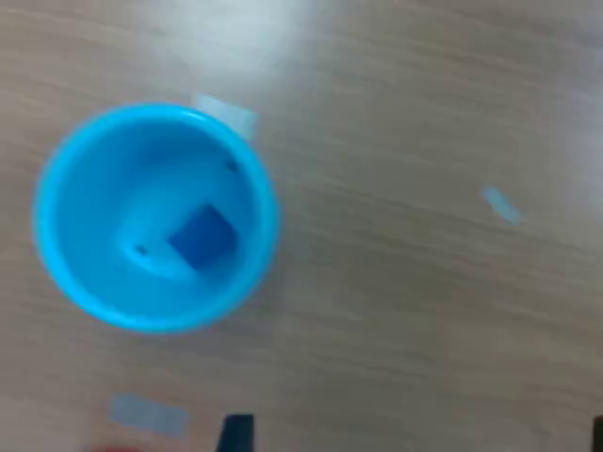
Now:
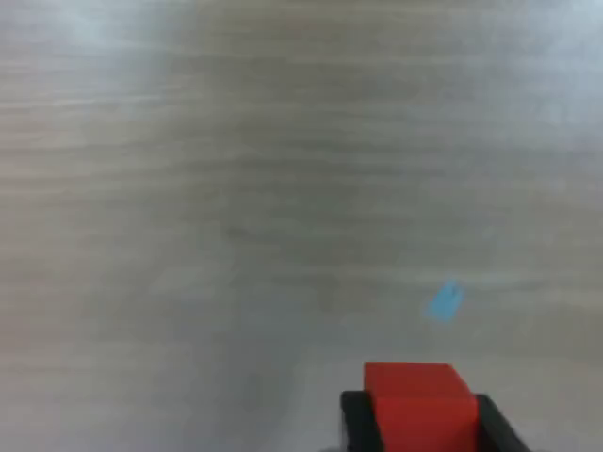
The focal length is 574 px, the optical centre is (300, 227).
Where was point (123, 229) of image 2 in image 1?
[473, 414]
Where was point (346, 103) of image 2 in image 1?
out of view
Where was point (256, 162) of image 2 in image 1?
[569, 390]
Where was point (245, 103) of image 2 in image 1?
[572, 354]
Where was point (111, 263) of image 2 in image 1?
[459, 433]
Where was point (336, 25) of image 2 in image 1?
out of view
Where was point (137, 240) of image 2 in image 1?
[479, 423]
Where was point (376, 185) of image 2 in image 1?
out of view
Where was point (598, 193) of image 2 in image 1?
out of view
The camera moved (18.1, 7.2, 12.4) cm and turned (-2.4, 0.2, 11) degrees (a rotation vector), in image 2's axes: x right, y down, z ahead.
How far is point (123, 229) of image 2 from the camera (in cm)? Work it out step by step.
Same point in image 1: (473, 414)
Lens distortion: small
Without the rotation = (473, 414) rotated by (2.4, -0.2, -11) degrees = (499, 352)
Disparity in x = 499 - 123 = 376 px
Pixels from centre = 499 - 300 = 199 px
Depth = (focal length × move right - pixels from centre × move ahead) / disparity = (574 × 18.1 - 199 × 12.4) / 376 = (10389.4 - 2467.6) / 376 = 7921.8 / 376 = 21.1 cm
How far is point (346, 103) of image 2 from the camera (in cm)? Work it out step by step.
Same point in image 1: out of view, so can't triangulate
Depth by eye ≈ 20.9 cm
